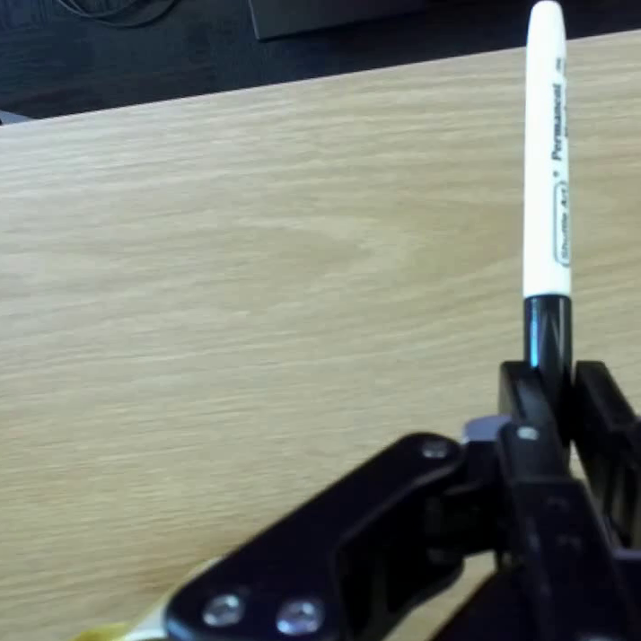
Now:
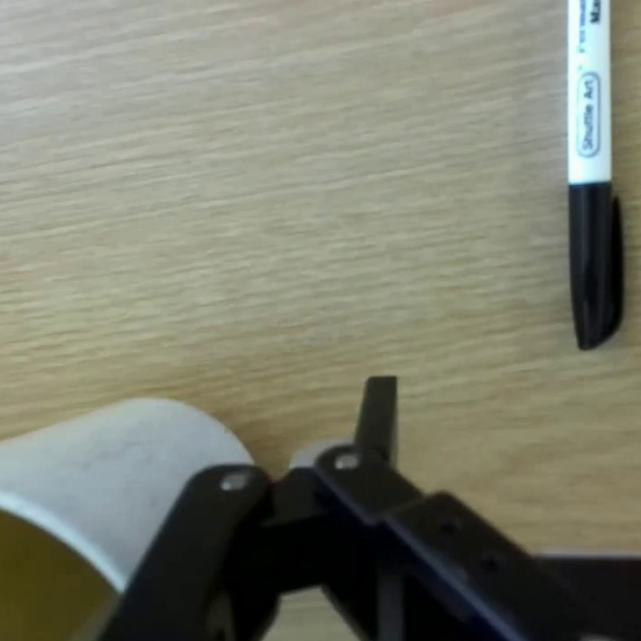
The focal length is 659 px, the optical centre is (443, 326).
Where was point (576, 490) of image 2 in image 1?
hidden
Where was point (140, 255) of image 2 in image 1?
[230, 464]
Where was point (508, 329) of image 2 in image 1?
hidden
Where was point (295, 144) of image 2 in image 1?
[329, 406]
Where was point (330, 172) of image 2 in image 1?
[348, 421]
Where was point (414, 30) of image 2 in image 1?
[398, 350]
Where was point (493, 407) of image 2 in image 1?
hidden
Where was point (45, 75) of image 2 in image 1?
[180, 363]
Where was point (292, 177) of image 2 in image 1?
[326, 423]
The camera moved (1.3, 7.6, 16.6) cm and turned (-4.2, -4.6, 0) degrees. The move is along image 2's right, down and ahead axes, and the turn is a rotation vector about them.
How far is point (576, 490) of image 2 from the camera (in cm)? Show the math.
Match in image 1: hidden, so can't triangulate
Depth ≈ 22.9 cm
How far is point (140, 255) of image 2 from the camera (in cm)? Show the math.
Match in image 1: (230, 464)
Lens distortion: small
Corrected for the turn = (230, 464) rotated by (4.2, 4.6, 0) degrees = (289, 412)
Parallax in y = 412 - 255 = 157 px
Pixels from centre = 412 - 326 = 86 px
Depth = (focal length * move down - pixels from centre * move ahead) / parallax = (659 * 7.6 - 86 * 16.6) / 157 = (5008.4 - 1427.6) / 157 = 3580.8 / 157 = 22.8 cm
